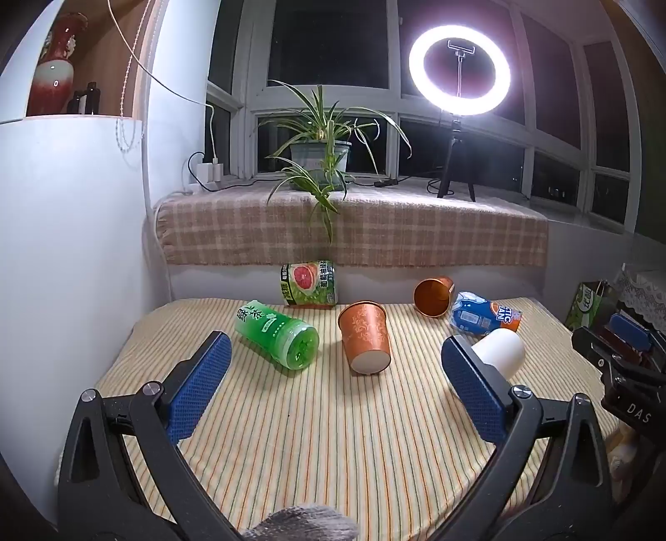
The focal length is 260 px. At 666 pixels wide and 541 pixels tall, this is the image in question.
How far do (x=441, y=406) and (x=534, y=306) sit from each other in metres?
0.387

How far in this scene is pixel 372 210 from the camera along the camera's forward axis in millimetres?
454

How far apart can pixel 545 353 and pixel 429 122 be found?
1134mm

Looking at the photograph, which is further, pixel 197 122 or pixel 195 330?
pixel 197 122

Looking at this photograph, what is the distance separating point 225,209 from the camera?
44.2 centimetres

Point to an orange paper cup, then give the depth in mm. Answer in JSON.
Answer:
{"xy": [366, 337], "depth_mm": 303}

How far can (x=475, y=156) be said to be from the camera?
1134 millimetres

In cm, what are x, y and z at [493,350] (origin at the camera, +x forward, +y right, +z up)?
(24.5, 18.7, -10.1)

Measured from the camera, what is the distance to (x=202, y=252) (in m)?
0.471

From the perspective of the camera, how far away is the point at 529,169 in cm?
111.3

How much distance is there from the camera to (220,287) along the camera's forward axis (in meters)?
0.499

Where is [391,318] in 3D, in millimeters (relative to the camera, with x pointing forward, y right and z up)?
(435, 102, -95)

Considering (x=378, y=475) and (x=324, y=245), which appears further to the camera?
(x=324, y=245)

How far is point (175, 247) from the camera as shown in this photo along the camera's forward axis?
463mm

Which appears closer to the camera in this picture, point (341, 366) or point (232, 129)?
point (341, 366)

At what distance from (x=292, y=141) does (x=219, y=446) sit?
54.7 cm

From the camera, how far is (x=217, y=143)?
2.871ft

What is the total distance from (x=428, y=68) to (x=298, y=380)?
2.294 ft
